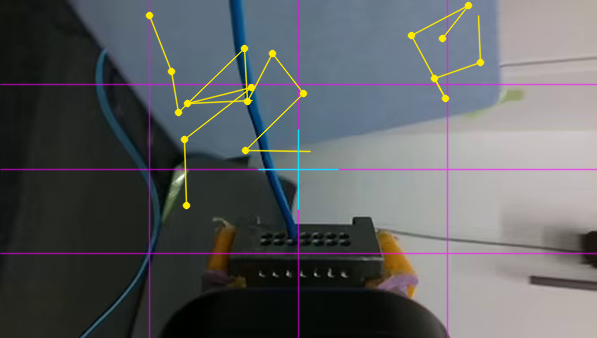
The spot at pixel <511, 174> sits 910mm from the camera.
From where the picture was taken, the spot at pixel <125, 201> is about 812mm away.
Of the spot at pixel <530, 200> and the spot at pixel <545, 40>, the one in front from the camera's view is the spot at pixel <545, 40>.
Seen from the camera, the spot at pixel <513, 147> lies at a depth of 921mm.
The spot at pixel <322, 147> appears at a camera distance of 1057mm.
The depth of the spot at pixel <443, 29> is 677mm.
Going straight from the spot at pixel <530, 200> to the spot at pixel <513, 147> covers 120mm.
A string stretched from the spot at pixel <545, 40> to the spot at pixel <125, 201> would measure 786mm.
